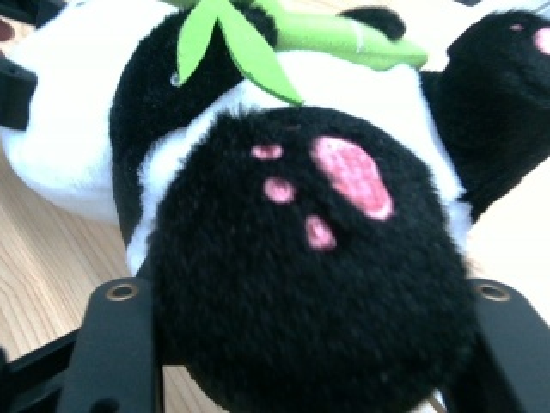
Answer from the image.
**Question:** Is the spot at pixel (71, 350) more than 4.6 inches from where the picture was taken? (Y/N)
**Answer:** N

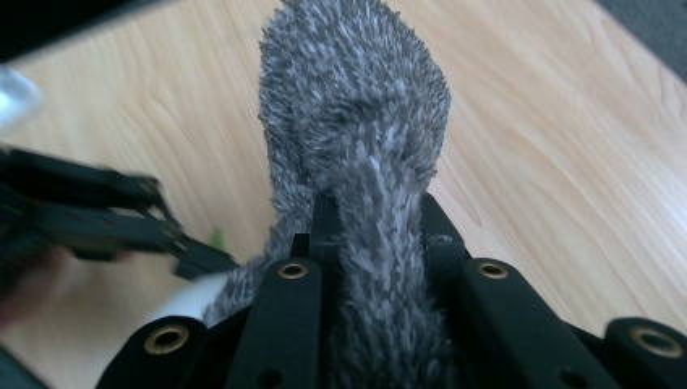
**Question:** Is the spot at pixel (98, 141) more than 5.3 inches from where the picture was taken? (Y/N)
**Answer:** Y

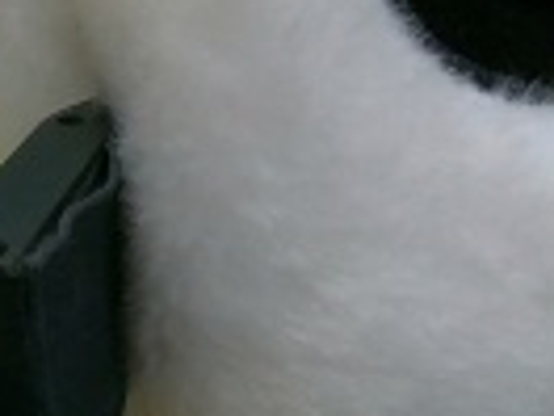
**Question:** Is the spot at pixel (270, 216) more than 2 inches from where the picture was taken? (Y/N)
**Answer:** Y

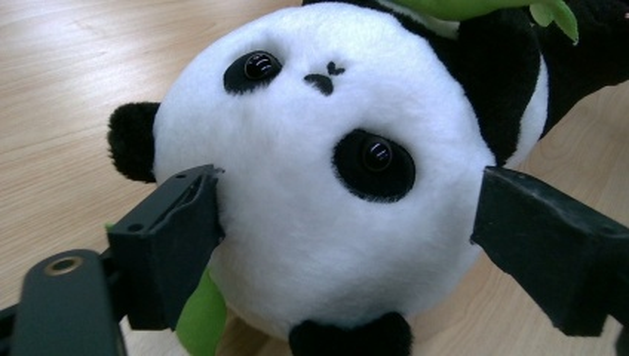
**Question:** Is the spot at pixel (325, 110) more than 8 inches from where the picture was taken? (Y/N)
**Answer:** N

